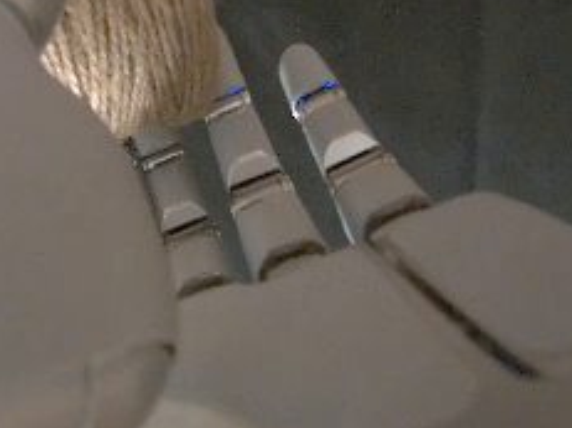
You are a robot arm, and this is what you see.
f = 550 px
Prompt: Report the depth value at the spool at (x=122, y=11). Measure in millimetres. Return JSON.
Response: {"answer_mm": 110}

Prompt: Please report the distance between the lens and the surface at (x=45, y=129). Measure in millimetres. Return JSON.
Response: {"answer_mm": 50}

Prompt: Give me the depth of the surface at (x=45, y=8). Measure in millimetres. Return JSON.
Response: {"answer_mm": 73}

